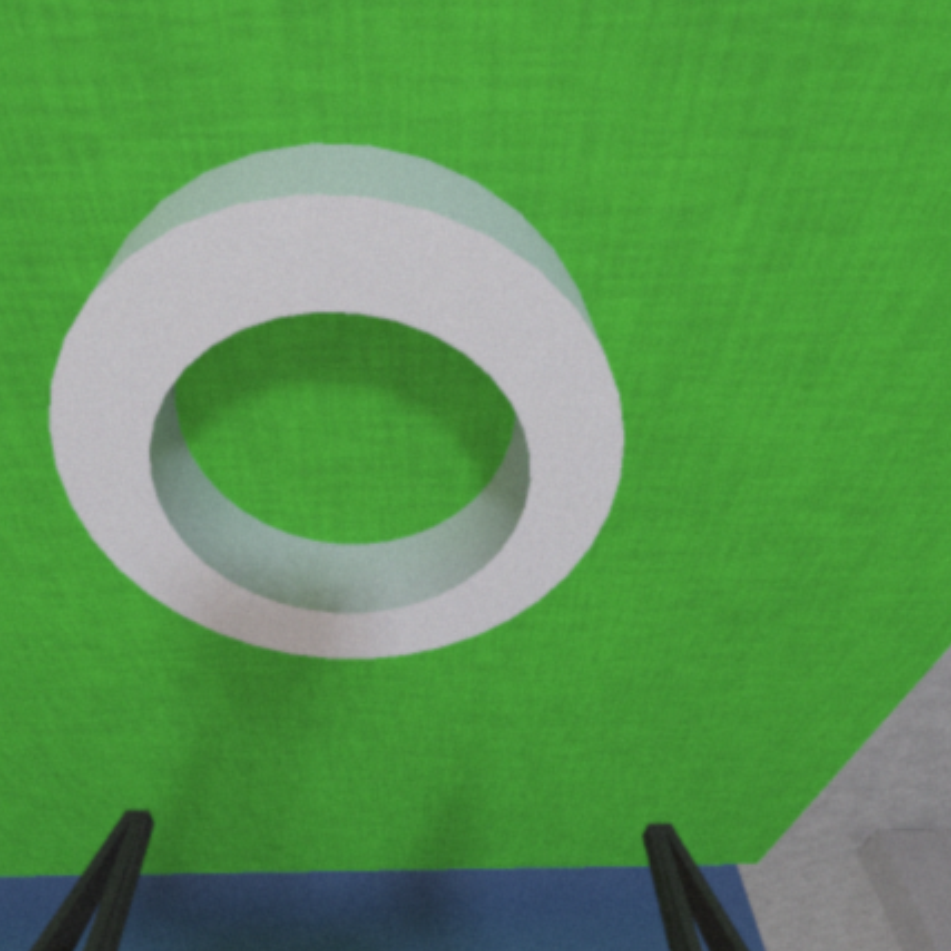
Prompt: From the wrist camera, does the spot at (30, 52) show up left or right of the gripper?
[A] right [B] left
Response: B

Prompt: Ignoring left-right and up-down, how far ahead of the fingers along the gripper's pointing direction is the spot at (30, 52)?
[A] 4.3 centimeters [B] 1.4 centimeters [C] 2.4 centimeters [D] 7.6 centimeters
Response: D

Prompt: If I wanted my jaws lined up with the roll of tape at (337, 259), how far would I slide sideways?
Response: 1.0 centimeters left

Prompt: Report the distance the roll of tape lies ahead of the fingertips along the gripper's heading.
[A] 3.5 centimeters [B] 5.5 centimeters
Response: B

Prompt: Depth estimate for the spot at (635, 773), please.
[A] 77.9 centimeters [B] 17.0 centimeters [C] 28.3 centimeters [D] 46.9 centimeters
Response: C

